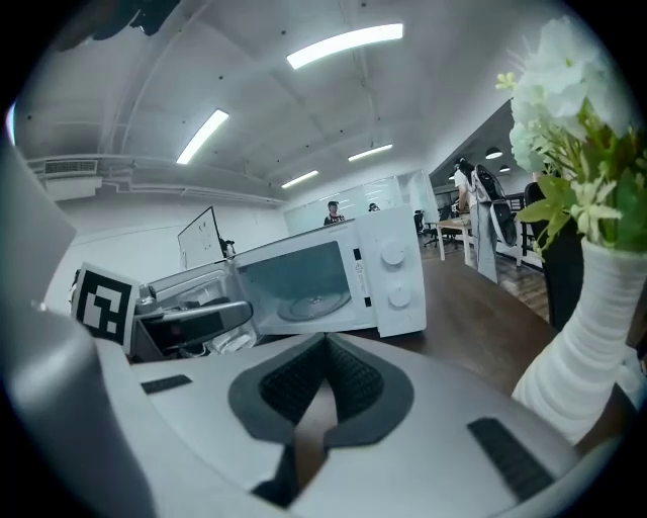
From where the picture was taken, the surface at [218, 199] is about 3525 millimetres away.
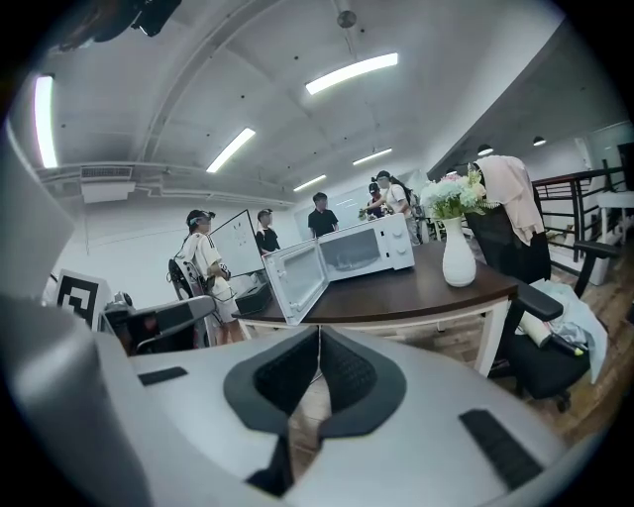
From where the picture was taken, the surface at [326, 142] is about 4019 millimetres away.
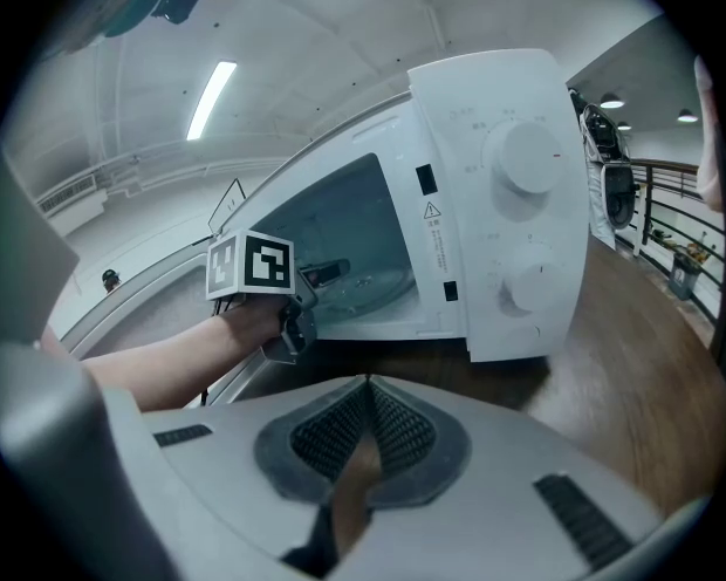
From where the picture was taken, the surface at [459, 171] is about 86 millimetres away.
